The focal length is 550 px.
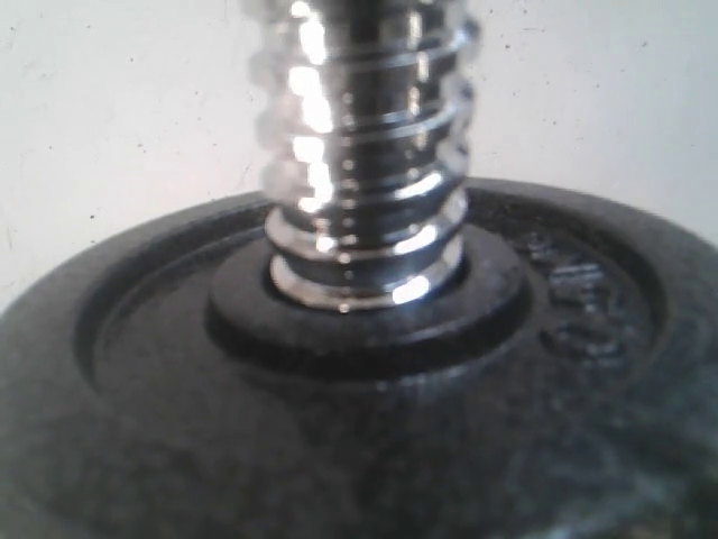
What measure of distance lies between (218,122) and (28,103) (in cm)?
6.1

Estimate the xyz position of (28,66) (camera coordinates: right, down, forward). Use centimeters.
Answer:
(-10.5, -5.7, 17.9)

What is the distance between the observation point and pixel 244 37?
0.582ft

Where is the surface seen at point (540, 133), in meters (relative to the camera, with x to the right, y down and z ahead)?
(0.058, -0.035, 0.177)

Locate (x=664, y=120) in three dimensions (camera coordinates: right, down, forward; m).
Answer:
(0.097, -0.039, 0.176)

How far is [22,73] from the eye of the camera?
179mm

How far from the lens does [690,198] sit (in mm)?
178

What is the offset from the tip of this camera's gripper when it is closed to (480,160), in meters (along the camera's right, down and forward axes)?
(0.038, -0.059, 0.058)

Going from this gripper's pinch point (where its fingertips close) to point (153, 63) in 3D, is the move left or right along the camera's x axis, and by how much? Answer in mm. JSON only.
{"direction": "left", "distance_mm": 67}

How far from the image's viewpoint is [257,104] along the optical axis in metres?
0.180

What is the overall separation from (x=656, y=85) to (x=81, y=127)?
184 millimetres

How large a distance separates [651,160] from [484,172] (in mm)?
53

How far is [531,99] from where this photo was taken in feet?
0.576

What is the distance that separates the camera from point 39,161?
0.182 m

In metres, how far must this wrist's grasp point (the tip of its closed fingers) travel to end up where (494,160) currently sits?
0.093

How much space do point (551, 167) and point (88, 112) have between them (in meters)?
0.150

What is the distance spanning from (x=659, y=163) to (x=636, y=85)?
2.5 cm

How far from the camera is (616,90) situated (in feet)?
0.574

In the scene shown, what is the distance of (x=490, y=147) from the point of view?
0.177m

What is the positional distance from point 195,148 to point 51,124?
0.047 m

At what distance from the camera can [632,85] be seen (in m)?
0.175
